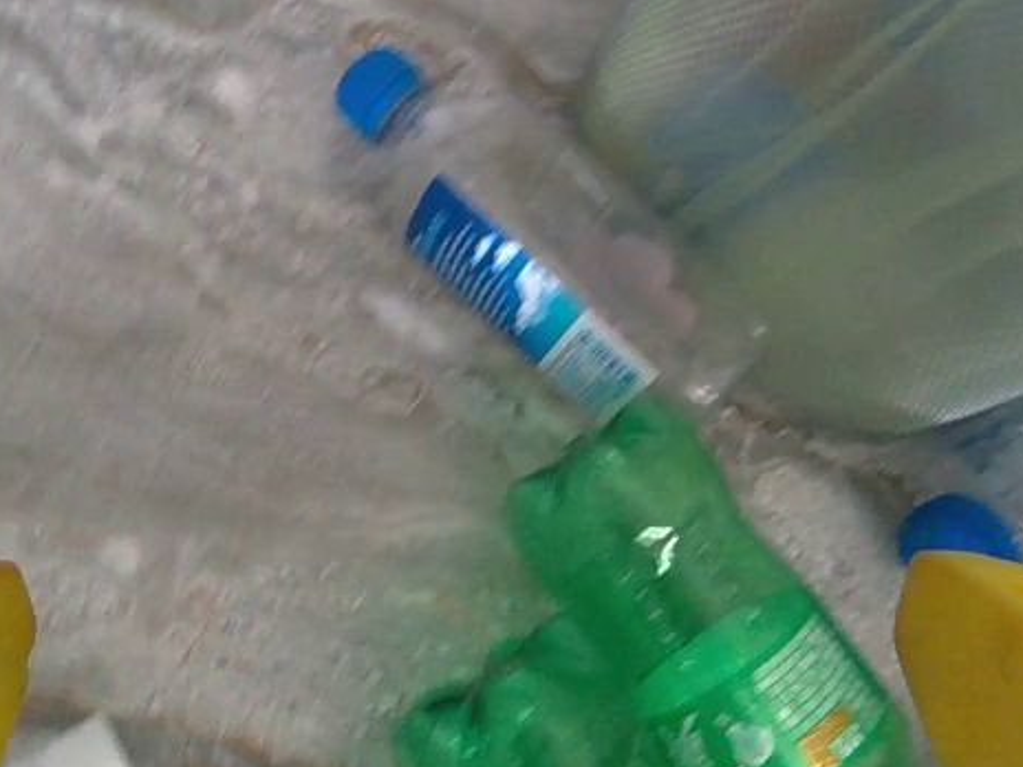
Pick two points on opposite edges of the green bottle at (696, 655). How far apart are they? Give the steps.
True size ~ 5.4 cm
Endpoints: (631, 701), (801, 583)
Size in pixels = sqrt((801 - 631)**2 + (701 - 583)**2) = 207 px
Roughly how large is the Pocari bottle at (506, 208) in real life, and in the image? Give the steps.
True size ~ 16.2 cm
Endpoints: (357, 61), (702, 401)
Size in pixels = sqrt((702 - 357)**2 + (401 - 61)**2) = 484 px
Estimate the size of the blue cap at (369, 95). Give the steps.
True size ~ 3.0 cm
Endpoints: (349, 119), (404, 55)
Size in pixels = sqrt((404 - 349)**2 + (119 - 55)**2) = 84 px
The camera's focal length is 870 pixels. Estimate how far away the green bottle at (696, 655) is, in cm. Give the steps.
Distance from the camera = focal length * true size / size in pixels = 870 * 5.4 / 207 = 22.7 cm
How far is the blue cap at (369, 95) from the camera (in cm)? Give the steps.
Distance from the camera = focal length * true size / size in pixels = 870 * 3.0 / 84 = 31.1 cm
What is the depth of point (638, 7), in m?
0.262
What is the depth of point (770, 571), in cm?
22.3
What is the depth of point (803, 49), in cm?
22.2
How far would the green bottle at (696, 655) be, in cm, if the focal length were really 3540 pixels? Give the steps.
Distance from the camera = focal length * true size / size in pixels = 3540 * 5.4 / 207 = 92.3 cm
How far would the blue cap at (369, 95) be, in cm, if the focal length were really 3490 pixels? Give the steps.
Distance from the camera = focal length * true size / size in pixels = 3490 * 3.0 / 84 = 124.6 cm
